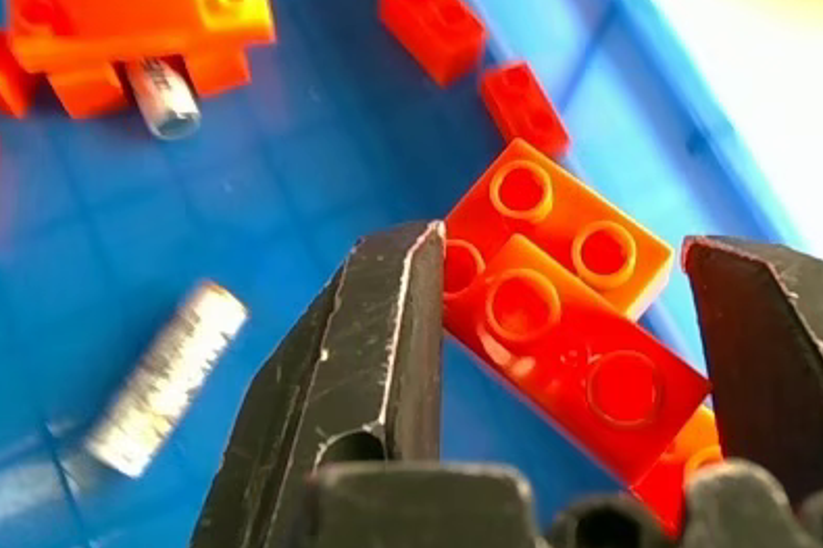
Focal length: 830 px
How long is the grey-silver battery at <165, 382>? approx. 4.4 cm
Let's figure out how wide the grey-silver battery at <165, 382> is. approx. 1.4 cm
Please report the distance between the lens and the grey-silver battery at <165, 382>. approx. 18.0 cm
